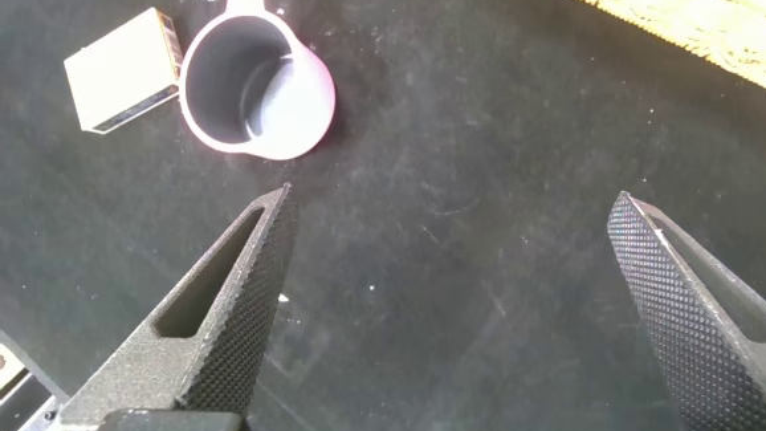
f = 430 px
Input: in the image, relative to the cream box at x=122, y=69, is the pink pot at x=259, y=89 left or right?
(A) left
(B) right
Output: (B)
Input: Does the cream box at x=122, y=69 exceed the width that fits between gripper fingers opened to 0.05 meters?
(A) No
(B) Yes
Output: (B)
